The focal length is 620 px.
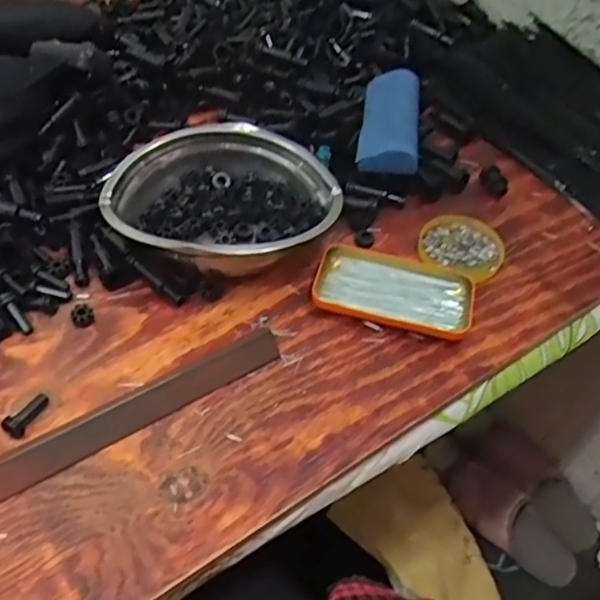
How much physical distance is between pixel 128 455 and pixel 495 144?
57.3 cm

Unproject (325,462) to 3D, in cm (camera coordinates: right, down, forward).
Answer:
(1.9, 12.5, 47.4)

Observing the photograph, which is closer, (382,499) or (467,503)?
(382,499)

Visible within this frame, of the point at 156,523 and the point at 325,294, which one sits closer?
the point at 156,523

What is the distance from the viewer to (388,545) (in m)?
0.99

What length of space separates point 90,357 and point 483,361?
0.34 metres

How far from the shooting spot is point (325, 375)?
52.6cm

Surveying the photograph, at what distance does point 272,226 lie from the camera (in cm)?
62.7

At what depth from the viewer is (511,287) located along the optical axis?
1.980ft

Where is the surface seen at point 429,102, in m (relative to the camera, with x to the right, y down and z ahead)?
(0.170, -0.258, 0.806)

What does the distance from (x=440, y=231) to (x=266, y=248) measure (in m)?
0.21

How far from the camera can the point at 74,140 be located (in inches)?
27.11

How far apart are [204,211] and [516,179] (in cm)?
36.6

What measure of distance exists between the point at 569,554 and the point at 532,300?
0.87m

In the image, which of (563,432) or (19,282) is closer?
(19,282)

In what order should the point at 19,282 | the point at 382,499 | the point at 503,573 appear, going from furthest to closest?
the point at 503,573, the point at 382,499, the point at 19,282

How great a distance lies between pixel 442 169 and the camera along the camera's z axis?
690 mm

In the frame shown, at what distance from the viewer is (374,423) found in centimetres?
50.1

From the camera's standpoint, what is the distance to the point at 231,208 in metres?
0.63

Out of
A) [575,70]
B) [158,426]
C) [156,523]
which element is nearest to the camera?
[156,523]

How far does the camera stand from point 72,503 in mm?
441

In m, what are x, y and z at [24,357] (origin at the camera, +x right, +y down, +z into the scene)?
(-0.232, 0.048, 0.518)

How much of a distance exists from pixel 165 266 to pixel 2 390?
173 mm
